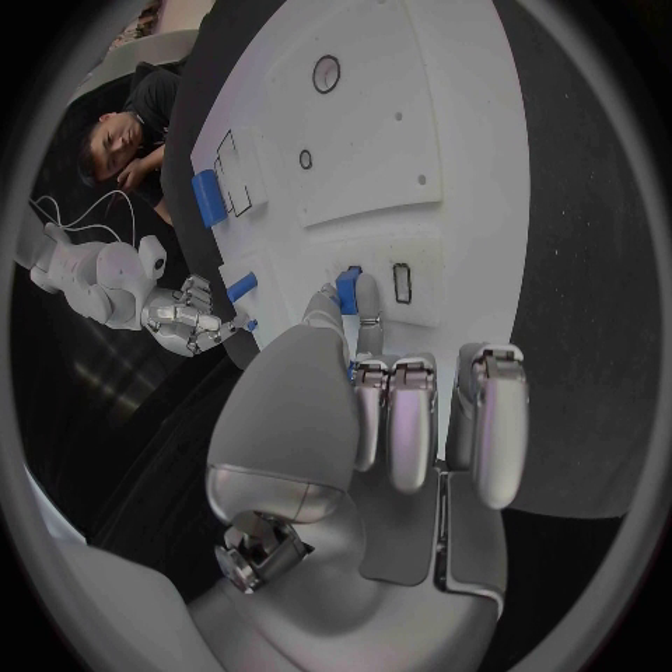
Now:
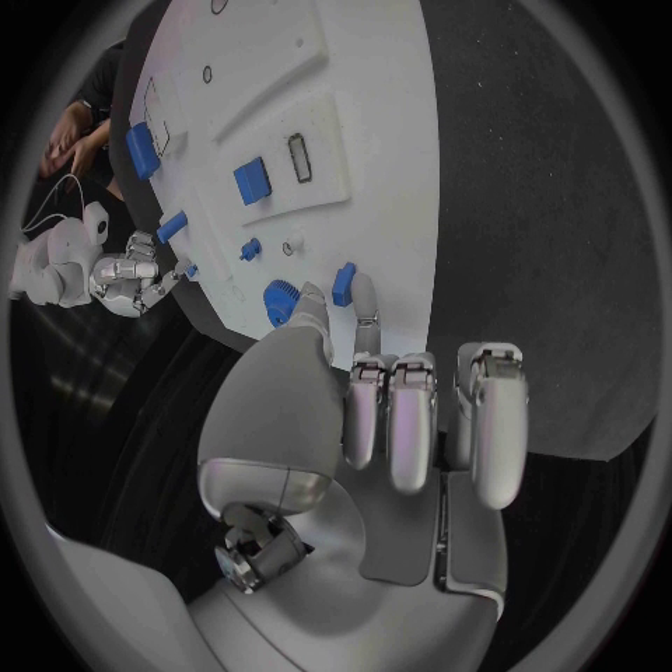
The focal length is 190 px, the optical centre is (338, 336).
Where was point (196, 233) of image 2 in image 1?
[264, 296]
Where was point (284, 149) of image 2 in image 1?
[388, 270]
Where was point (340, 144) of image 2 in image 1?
[440, 282]
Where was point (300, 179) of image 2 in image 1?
[398, 299]
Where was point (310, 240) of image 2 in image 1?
[391, 342]
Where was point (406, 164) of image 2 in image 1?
[490, 309]
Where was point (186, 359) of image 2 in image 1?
[216, 385]
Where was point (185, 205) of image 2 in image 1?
[255, 267]
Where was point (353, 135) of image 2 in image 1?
[452, 276]
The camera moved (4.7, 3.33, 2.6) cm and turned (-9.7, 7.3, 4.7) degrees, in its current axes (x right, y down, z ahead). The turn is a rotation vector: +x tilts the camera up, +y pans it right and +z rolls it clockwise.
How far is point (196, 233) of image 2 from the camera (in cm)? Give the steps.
In image 1: (264, 296)
Lens distortion: too large to triangulate
Estimated depth ≈ 17.6 cm
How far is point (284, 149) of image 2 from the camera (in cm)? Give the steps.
In image 1: (388, 270)
Lens distortion: too large to triangulate
Estimated depth ≈ 9.1 cm
